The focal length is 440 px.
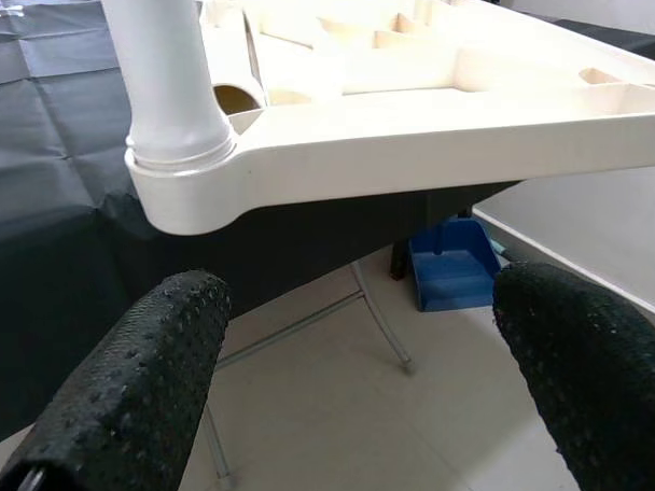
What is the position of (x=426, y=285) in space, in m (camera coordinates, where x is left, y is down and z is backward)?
(-0.246, 0.099, -1.087)

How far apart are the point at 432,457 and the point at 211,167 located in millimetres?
808

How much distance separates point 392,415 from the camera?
0.886 metres

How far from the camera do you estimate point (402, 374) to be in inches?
37.46

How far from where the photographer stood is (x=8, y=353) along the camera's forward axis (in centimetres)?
26.5

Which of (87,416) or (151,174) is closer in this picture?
(87,416)

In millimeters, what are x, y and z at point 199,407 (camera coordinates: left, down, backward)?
(24, 30, -81)

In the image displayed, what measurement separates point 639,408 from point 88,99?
0.473m

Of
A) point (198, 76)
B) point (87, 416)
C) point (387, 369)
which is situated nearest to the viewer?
point (87, 416)

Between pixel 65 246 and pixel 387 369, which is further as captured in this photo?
pixel 387 369

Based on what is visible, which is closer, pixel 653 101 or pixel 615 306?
pixel 615 306

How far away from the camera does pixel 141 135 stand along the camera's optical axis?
0.205 m

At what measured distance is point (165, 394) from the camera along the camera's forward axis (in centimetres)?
6.7

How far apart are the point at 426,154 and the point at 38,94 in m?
0.402

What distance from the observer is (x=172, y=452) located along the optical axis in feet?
0.225

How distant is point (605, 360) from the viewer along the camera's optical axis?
6.7cm

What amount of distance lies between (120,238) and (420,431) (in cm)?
76.7

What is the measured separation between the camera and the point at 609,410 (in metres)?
0.066

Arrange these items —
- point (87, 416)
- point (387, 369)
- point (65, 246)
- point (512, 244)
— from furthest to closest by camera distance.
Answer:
point (512, 244), point (387, 369), point (65, 246), point (87, 416)

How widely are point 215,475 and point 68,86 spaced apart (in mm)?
698

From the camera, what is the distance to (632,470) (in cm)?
6.2

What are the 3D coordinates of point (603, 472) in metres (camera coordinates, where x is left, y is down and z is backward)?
(-0.043, 0.035, -0.067)

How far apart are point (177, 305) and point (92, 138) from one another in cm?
32.5
